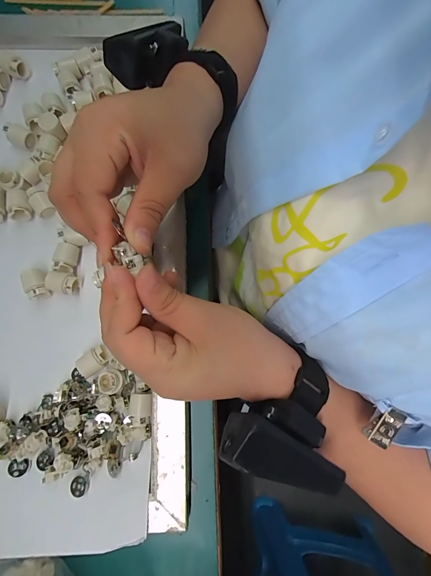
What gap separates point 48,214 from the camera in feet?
0.964

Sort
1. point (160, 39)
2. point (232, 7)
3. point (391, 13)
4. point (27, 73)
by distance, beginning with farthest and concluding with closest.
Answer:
point (27, 73)
point (232, 7)
point (160, 39)
point (391, 13)

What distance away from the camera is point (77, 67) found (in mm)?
320

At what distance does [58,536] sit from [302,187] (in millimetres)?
313

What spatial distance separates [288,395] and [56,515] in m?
0.215

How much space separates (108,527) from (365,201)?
0.986 ft

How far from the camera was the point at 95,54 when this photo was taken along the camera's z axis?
1.038 ft

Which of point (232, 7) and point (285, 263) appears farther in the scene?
point (232, 7)

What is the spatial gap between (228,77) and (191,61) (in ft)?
0.094

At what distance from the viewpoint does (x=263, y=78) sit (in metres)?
0.188

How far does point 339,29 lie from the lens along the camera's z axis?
0.491 feet

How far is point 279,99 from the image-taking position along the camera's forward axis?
0.178 m

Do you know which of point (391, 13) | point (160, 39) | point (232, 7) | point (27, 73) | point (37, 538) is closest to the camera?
point (391, 13)

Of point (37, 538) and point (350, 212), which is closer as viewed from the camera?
point (350, 212)

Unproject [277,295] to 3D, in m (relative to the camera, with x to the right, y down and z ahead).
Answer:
(0.041, 0.005, 0.192)

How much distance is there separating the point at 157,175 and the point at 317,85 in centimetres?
10.2

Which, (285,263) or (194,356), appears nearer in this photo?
(194,356)

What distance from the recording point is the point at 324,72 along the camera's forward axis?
15.7 cm

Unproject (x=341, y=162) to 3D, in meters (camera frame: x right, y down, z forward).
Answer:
(0.068, -0.067, 0.155)

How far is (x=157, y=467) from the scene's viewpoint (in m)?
0.244

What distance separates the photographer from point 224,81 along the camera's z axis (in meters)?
0.211

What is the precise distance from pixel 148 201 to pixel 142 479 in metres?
0.226

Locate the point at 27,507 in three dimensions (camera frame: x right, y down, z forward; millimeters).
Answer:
(-153, 178, 235)
